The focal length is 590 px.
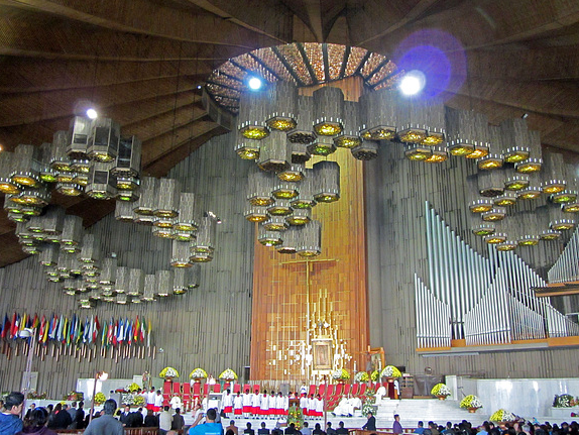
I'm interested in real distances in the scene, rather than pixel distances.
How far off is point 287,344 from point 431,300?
6330mm

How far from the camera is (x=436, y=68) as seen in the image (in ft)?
52.3

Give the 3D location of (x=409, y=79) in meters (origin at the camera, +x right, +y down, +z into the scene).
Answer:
(4.16, -4.81, 20.52)

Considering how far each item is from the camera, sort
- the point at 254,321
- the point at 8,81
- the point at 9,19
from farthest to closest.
the point at 254,321 > the point at 8,81 > the point at 9,19

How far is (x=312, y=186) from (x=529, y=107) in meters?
6.49

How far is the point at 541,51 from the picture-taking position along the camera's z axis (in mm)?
14724

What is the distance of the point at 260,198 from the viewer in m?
16.4

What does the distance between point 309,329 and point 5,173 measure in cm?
1339

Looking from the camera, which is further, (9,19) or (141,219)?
(141,219)

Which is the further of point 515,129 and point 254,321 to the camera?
point 254,321

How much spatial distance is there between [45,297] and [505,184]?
2257 cm

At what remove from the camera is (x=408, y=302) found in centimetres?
2382

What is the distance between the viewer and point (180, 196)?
18.1m

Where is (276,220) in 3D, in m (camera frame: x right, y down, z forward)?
(-0.40, 0.09, 18.69)

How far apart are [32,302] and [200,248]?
43.1ft

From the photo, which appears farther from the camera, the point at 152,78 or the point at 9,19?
the point at 152,78

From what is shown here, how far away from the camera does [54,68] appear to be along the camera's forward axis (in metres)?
16.0

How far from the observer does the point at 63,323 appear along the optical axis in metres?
28.0

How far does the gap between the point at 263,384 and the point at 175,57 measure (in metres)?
13.9

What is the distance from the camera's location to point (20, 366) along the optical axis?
28.2m

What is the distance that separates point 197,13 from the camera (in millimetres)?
15126

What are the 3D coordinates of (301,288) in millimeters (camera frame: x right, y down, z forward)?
(496, 3012, 25309)

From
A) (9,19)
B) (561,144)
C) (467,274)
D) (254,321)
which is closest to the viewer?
(9,19)
